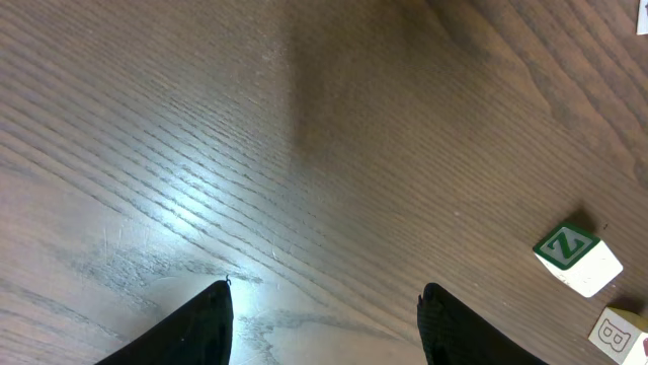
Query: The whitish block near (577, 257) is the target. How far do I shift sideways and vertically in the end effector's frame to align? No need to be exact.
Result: 158 mm to the right, 59 mm down
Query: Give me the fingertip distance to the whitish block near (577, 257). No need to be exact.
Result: roughly 192 mm
